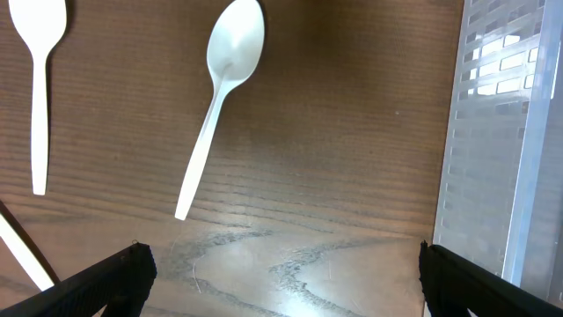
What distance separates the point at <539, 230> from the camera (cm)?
23.1
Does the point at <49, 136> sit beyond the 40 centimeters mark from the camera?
no
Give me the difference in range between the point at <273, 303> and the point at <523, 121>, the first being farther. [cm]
8.3
